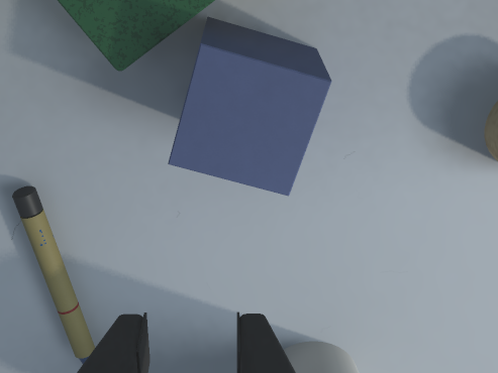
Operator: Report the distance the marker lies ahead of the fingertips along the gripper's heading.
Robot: 15.8 centimetres
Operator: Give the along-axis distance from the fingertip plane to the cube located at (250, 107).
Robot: 11.1 centimetres
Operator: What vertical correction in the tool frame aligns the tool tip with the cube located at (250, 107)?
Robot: 2.7 centimetres up
